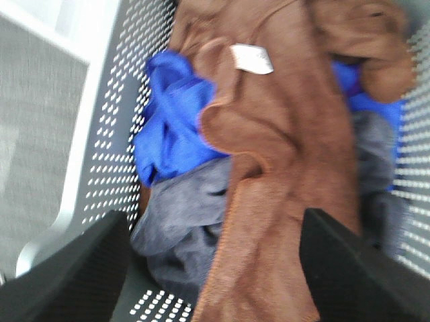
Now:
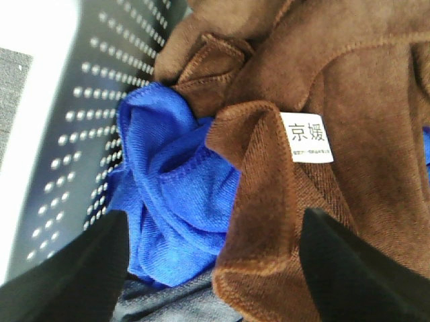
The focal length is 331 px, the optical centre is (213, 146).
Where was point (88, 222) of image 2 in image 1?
[130, 137]
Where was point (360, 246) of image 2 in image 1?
on the gripper
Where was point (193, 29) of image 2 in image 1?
[185, 16]
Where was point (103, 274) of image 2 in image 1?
on the gripper
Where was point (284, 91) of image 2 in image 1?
[236, 35]
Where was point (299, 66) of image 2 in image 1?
[243, 21]
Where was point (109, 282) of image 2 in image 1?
on the gripper
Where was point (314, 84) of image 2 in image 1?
[256, 33]
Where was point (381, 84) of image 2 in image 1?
[291, 24]
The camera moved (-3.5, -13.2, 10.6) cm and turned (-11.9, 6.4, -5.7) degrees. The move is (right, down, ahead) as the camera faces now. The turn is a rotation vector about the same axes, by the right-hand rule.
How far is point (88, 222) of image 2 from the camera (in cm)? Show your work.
Same point in image 1: (130, 137)
Lens distortion: small
Corrected for the turn = (130, 137) rotated by (11.9, -6.4, 5.7) degrees = (91, 54)
Disparity in y = 54 − 222 = -168 px
Pixels from centre = 54 − 146 = -92 px
Depth = (focal length × move down − pixels from centre × move ahead) ÷ disparity = (331 × (-13.2) − (-92) × 10.6) ÷ (-168) = (-4369.2 − (-975.2)) ÷ (-168) = -3394 ÷ (-168) = 20.2 cm
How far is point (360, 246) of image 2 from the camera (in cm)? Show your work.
Same point in image 1: it moves with the camera, so can't triangulate
Depth ≈ 9.0 cm
